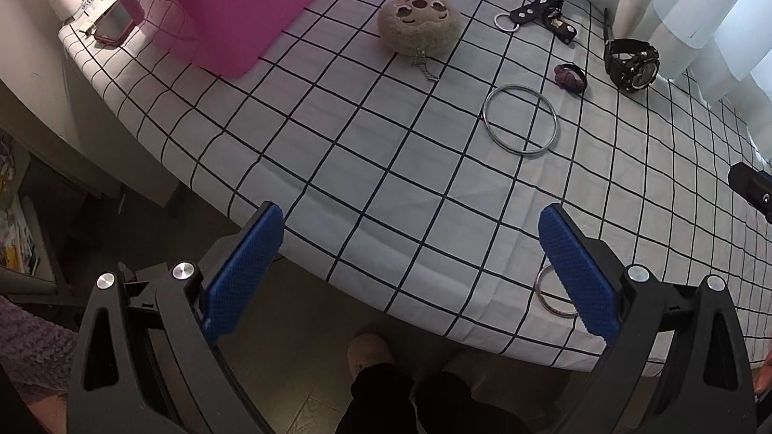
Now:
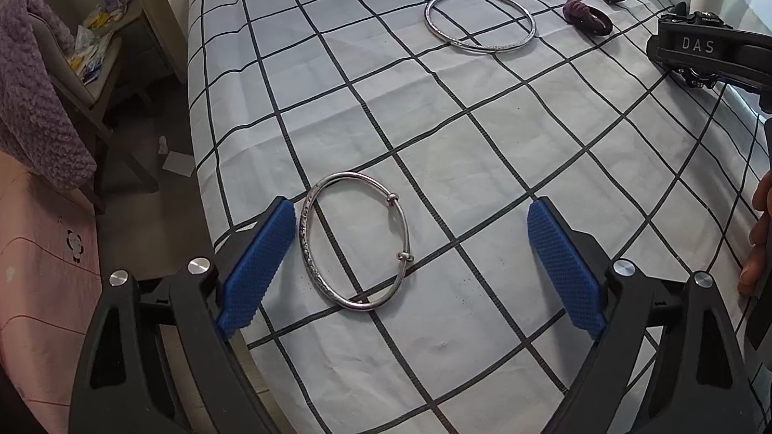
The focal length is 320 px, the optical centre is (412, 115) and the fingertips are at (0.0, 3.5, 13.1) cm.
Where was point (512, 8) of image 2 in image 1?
[528, 93]
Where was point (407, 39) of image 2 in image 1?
[499, 165]
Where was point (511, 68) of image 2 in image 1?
[561, 154]
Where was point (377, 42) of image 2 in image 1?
[488, 181]
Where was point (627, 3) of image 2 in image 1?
[576, 35]
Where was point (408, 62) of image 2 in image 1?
[517, 185]
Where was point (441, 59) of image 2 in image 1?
[529, 171]
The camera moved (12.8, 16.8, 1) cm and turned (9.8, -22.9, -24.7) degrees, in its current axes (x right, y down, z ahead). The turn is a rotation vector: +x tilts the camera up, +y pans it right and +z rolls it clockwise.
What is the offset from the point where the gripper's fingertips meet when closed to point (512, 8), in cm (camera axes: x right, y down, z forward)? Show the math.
Match in image 1: (528, 93)
Lens distortion: small
With the camera's turn undone = (528, 93) rotated by (-9.8, 22.9, 24.7) degrees = (693, 248)
Disparity in y = 248 - 8 = 240 px
Pixels from centre = 248 - 115 = 133 px
Depth = (focal length · move down - pixels from centre · move ahead) / disparity = (320 · 16.8 - 133 · 1) / 240 = (5376 - 133) / 240 = 5243 / 240 = 21.8 cm
Right of the camera ≈ 7.4 cm
Down from the camera ≈ -7.9 cm
From the fingertips = (right, down, depth) - fingertips = (7.4, -7.9, 21.8) - (0.0, 3.5, 13.1) = (7.4, -11.4, 8.7) cm
Between the fingers? no
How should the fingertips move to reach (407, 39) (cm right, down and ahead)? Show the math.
Match in image 1: (499, 165)
Lens distortion: small
With the camera's turn undone = (499, 165) rotated by (-9.8, 22.9, 24.7) degrees = (615, 313)
Disparity in y = 313 - 39 = 274 px
Pixels from centre = 313 - 115 = 198 px
Depth = (focal length · move down - pixels from centre · move ahead) / disparity = (320 · 16.8 - 198 · 1) / 274 = (5376 - 198) / 274 = 5178 / 274 = 18.9 cm
Right of the camera = (x - centre x) · depth / focal length = (407 - 412) · 18.9 / 320 = -0.3 cm
Down from the camera = (y - centre y) · depth / focal length = (39 - 115) · 18.9 / 320 = -4.5 cm
From the fingertips = (right, down, depth) - fingertips = (-0.3, -4.5, 18.9) - (0.0, 3.5, 13.1) = (-0.3, -8.0, 5.8) cm
Between the fingers? no
